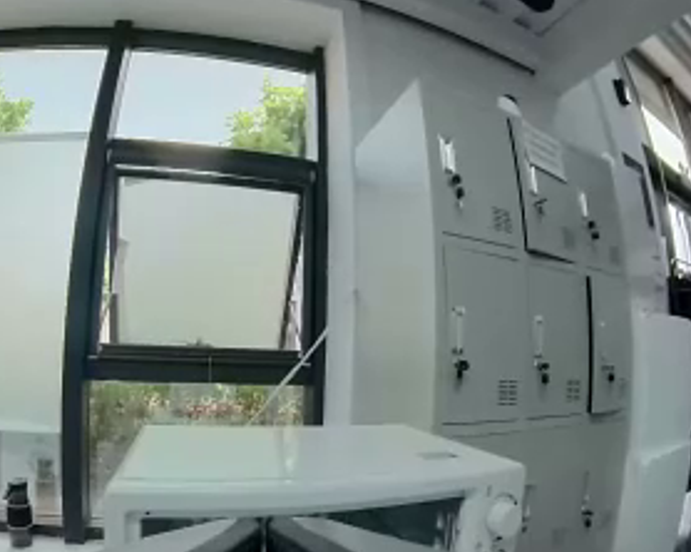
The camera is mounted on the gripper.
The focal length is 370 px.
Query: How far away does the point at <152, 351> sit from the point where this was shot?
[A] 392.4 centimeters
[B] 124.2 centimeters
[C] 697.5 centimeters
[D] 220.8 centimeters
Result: [B] 124.2 centimeters
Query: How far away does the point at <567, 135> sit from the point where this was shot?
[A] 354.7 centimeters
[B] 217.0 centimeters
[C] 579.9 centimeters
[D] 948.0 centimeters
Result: [B] 217.0 centimeters
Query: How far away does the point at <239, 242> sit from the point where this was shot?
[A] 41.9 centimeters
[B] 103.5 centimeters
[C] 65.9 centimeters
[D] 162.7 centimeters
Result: [D] 162.7 centimeters
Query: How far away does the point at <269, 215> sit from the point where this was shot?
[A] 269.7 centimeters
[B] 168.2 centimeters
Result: [B] 168.2 centimeters
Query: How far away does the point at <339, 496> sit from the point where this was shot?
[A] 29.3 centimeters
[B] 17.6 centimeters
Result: [A] 29.3 centimeters
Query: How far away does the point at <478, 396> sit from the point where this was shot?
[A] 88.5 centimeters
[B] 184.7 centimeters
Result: [A] 88.5 centimeters
